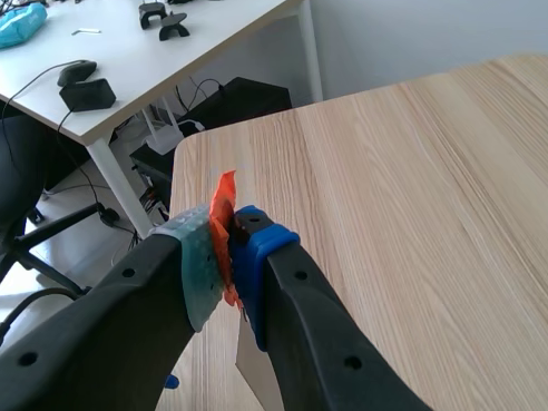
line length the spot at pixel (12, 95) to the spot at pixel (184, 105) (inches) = 29.5
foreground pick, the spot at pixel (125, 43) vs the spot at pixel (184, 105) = spot at pixel (125, 43)
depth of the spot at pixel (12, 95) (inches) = 39.5
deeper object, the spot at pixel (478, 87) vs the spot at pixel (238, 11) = spot at pixel (238, 11)
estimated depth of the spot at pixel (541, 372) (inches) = 13.9
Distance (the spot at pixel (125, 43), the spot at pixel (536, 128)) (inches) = 36.3
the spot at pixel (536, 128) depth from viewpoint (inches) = 21.9
